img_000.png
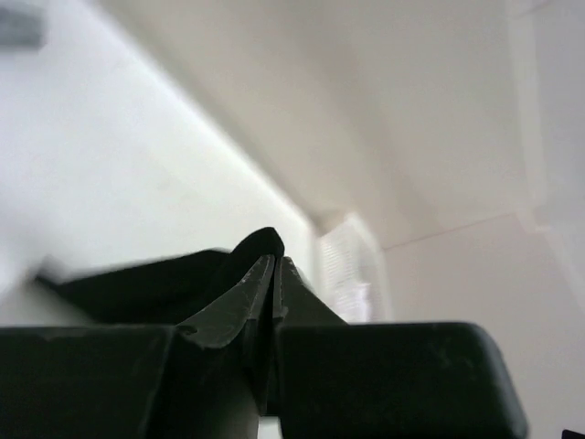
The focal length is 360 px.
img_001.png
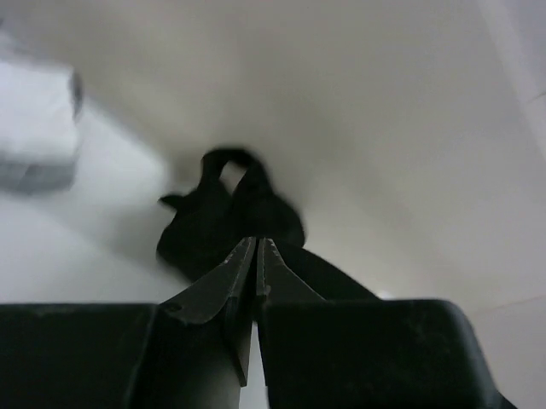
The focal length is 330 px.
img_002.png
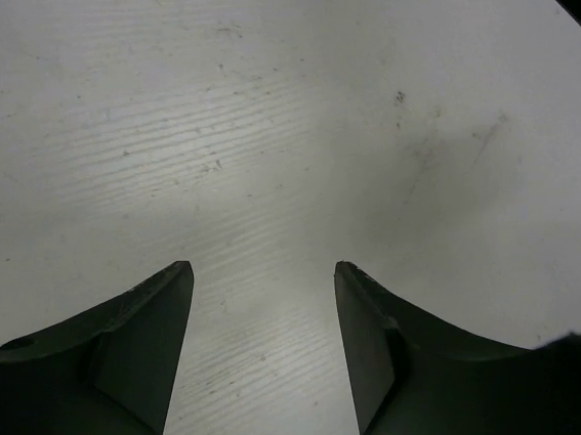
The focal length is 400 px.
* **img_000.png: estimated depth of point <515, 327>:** 83 centimetres
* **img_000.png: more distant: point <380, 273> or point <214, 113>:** point <380, 273>
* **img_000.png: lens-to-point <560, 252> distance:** 85 centimetres
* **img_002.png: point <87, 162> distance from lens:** 17 centimetres
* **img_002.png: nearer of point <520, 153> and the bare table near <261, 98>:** the bare table near <261, 98>
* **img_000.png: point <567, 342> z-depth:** 77 centimetres
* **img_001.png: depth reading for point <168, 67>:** 53 centimetres
